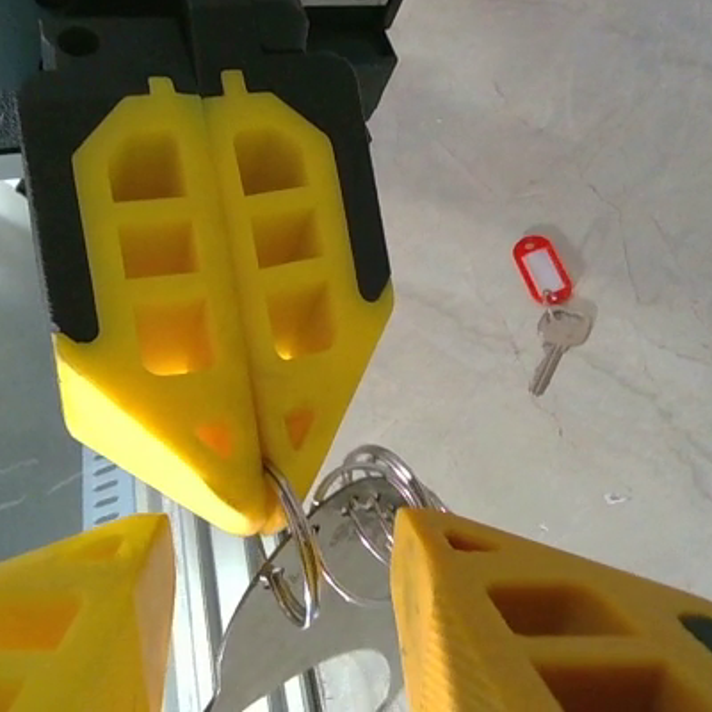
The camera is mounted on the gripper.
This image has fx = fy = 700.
Side of the gripper the red tag is on (as seen in the image): right
In image coordinates, the silver key lies on the following side of the gripper: right.
